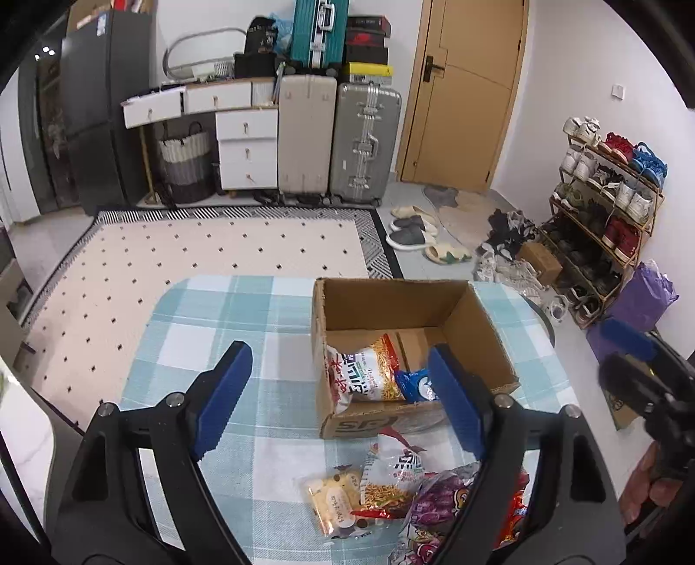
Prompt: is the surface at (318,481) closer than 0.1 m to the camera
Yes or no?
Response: No

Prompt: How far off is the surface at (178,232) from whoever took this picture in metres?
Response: 1.65 m

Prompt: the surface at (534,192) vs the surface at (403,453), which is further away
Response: The surface at (534,192)

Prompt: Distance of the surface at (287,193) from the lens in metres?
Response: 2.07 m

